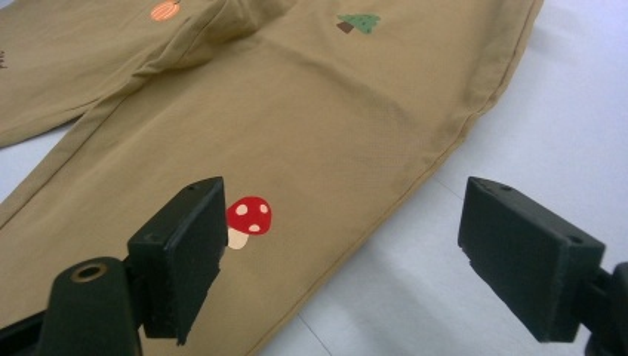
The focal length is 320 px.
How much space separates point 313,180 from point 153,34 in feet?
0.57

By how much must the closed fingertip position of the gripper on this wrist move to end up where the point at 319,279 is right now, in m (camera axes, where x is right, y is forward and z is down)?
(-0.006, 0.028, 0.038)

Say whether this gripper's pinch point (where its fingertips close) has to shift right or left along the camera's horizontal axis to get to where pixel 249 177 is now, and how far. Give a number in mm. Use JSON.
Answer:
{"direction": "left", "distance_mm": 42}

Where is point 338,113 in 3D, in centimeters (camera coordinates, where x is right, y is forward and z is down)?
(1.4, 18.6, -3.7)

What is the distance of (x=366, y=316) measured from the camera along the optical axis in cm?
13.3

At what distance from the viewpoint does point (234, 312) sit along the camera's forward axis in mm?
137

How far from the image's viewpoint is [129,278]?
65 mm

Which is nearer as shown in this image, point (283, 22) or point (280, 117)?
point (280, 117)

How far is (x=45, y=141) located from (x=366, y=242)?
19.8cm

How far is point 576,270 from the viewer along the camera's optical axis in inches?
2.47

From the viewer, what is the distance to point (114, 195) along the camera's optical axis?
170 millimetres

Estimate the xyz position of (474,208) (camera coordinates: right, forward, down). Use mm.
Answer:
(45, 90, 9)

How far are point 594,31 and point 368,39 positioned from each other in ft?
0.49

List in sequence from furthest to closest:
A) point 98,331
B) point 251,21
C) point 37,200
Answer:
point 251,21 > point 37,200 > point 98,331

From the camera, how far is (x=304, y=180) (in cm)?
16.8

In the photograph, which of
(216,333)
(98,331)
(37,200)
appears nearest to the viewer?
(98,331)

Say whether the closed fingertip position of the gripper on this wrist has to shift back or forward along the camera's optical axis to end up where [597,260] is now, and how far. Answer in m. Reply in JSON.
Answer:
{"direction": "back", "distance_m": 0.050}

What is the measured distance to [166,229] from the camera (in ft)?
0.23

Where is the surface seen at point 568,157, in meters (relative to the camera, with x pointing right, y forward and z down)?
(0.133, 0.166, -0.010)

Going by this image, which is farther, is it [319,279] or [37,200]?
[37,200]

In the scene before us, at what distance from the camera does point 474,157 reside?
17.0 cm

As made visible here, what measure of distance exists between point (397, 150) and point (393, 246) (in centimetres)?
5.4

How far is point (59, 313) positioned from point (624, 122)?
0.819ft

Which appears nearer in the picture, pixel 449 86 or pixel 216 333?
pixel 216 333

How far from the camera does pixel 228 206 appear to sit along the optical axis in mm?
161

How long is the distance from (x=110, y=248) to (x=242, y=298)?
70mm

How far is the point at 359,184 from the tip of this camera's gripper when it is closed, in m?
0.06
